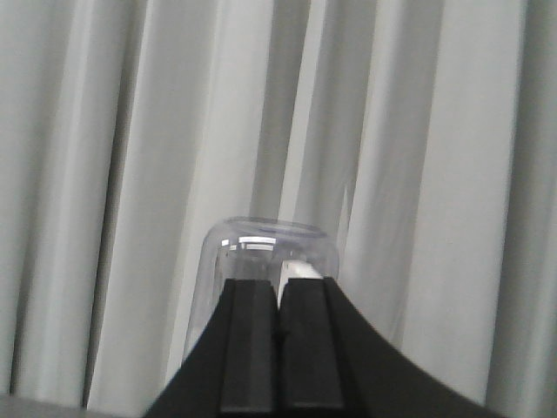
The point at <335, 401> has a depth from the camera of 7.0 centimetres.
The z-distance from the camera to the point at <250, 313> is 9.4 centimetres.
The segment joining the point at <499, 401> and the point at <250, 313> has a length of 75.8 centimetres.
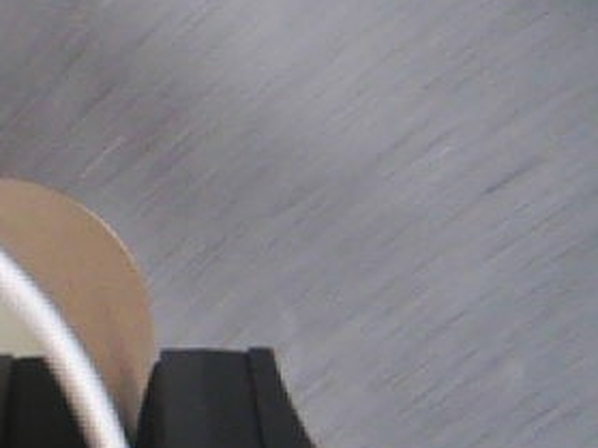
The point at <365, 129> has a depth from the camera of 32.3 centimetres.
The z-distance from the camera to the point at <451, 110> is 31.9 centimetres.
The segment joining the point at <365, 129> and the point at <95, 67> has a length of 9.1 centimetres.
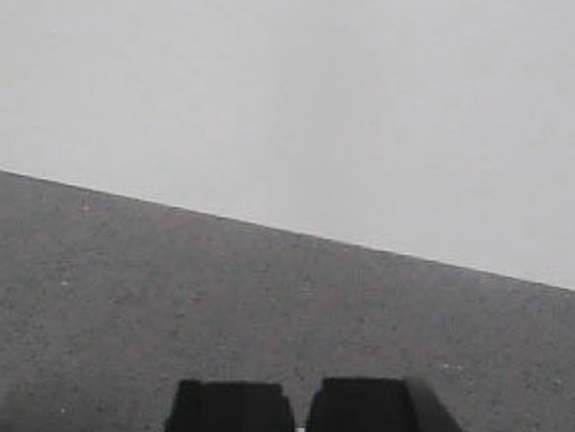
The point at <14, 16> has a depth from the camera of 79.1 centimetres.
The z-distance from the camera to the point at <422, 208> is 72.7 centimetres.
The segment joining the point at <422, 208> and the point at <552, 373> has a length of 16.9 centimetres.
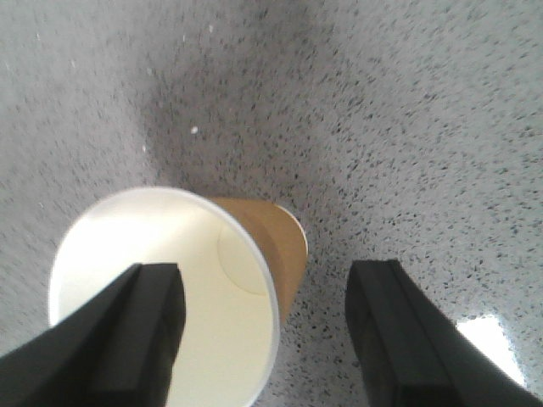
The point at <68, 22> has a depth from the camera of 31.9 centimetres.
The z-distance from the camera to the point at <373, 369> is 8.5 centimetres.
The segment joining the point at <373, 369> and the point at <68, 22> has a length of 33.1 centimetres.
